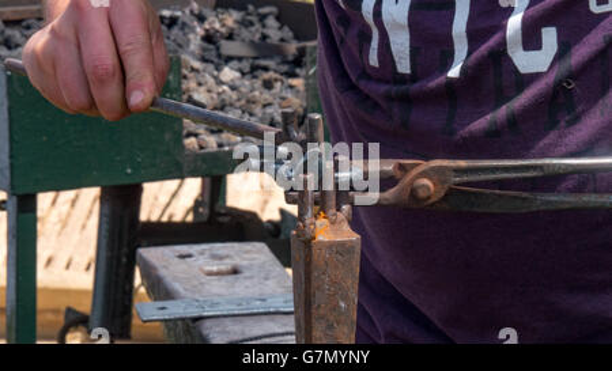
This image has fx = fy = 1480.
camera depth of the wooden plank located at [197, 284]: 134 cm
